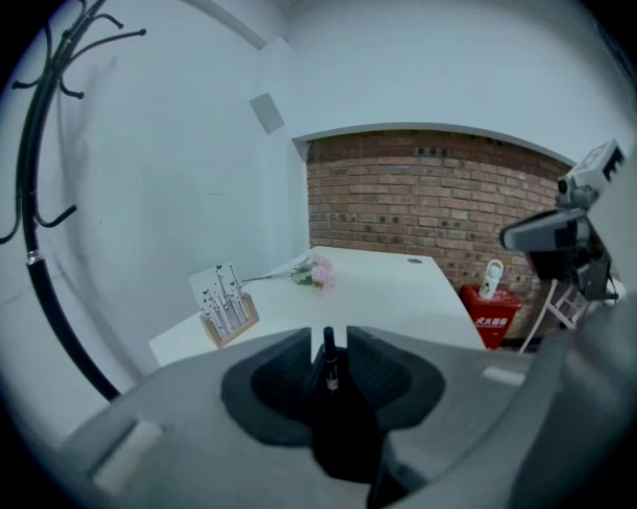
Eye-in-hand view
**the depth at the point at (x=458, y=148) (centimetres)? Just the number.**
56.0

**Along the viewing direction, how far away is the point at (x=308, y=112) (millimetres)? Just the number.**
709

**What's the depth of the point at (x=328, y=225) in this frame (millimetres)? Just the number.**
1011

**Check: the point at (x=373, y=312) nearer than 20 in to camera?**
Yes.

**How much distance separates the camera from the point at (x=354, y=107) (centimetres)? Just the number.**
61.0

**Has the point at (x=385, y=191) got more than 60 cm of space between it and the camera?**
Yes.

